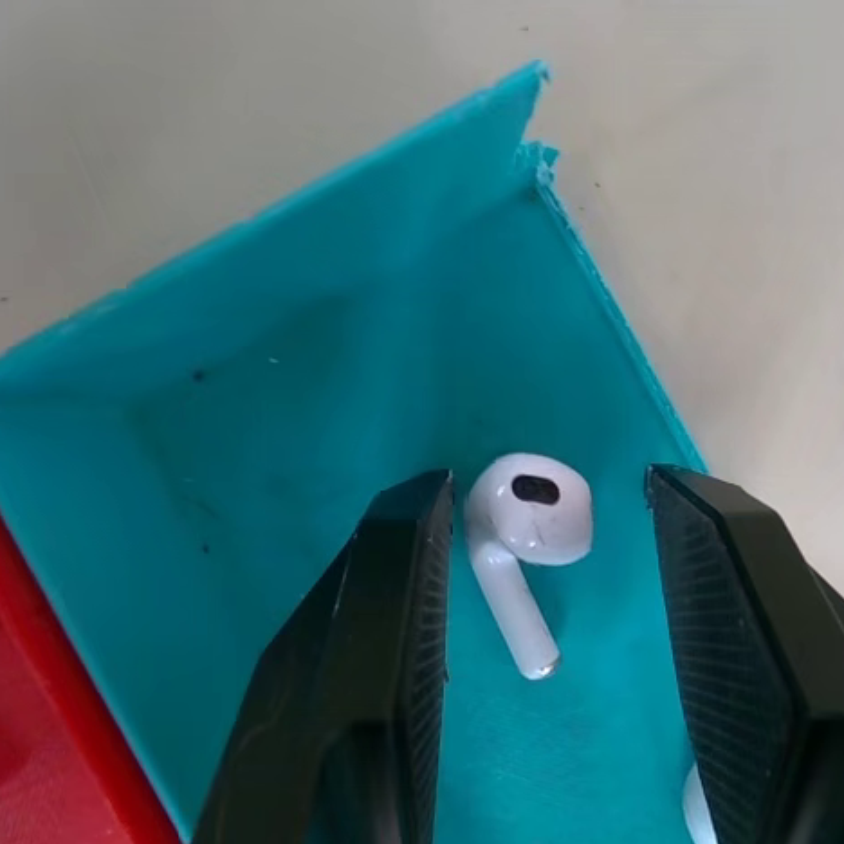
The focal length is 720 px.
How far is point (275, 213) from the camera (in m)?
0.074
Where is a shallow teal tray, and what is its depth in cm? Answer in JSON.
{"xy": [217, 449], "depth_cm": 10.5}
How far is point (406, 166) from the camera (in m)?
0.079
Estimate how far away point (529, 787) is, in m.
0.105
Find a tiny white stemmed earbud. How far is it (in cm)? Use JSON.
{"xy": [529, 534], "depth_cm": 9.7}
